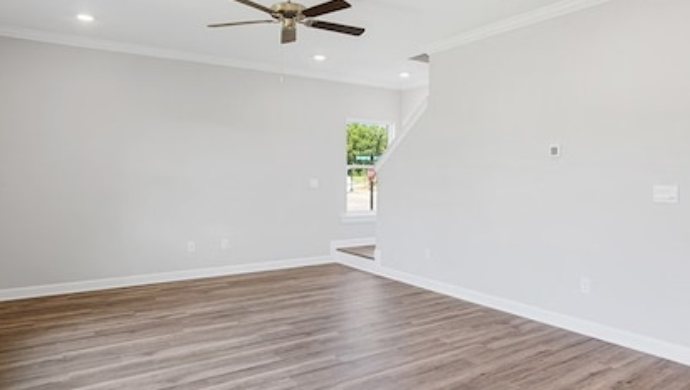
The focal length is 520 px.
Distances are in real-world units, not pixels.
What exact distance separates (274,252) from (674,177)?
5.10 m

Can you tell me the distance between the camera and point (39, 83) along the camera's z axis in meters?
5.88

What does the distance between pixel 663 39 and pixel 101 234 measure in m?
5.90

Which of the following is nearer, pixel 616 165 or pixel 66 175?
pixel 616 165

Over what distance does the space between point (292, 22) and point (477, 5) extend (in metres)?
1.60

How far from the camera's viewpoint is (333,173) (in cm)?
771

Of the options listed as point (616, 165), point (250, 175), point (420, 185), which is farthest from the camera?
point (250, 175)

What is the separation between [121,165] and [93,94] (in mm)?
831

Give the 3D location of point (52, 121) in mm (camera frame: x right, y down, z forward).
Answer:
(-3078, -794, 5972)

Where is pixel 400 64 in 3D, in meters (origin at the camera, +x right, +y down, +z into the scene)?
(0.75, -1.72, 6.76)

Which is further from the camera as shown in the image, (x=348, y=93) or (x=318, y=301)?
(x=348, y=93)

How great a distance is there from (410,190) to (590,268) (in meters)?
2.46

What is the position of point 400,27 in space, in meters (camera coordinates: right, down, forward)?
(0.56, -1.66, 5.04)

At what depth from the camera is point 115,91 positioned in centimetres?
625

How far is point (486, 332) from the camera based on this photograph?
4238 mm

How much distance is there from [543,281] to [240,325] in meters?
2.65

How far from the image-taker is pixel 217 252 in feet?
22.5

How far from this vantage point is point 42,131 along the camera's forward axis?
19.5 feet

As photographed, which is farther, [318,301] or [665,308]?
[318,301]

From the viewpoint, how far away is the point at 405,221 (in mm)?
6154

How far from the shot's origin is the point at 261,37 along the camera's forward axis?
18.6ft

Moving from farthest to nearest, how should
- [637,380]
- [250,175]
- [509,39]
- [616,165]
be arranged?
[250,175] → [509,39] → [616,165] → [637,380]

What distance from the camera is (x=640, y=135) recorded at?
3.63m
